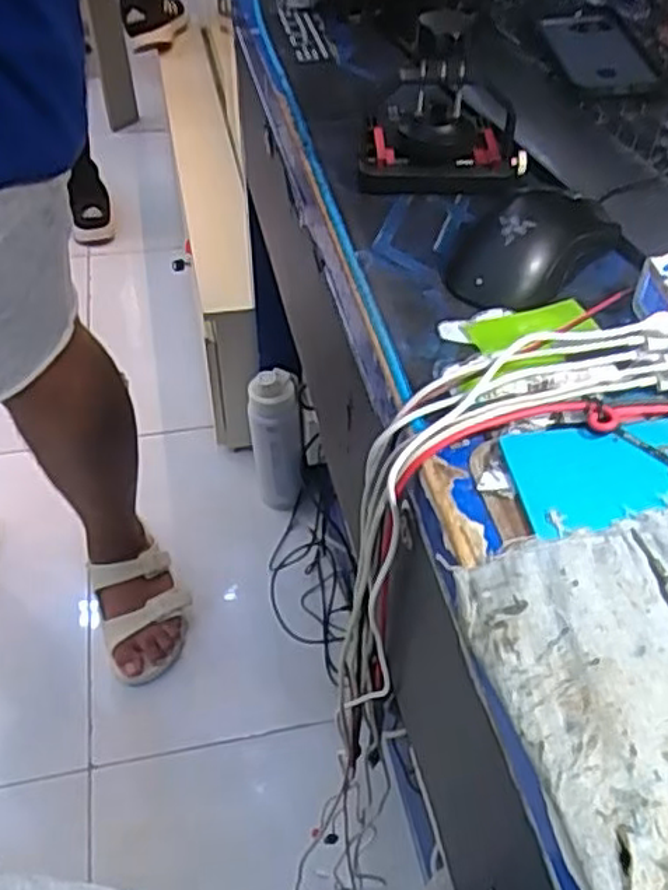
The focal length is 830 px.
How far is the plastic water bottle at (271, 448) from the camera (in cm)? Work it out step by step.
Edge pixels: (268, 369), (286, 511)
Physical size ≈ 22.9 cm
Size in pixels = √((286 − 268)² + (511 − 369)²) = 143 px
Depth = focal length × physical size ÷ size in pixels = 830 × 22.9 ÷ 143 = 132.9 cm
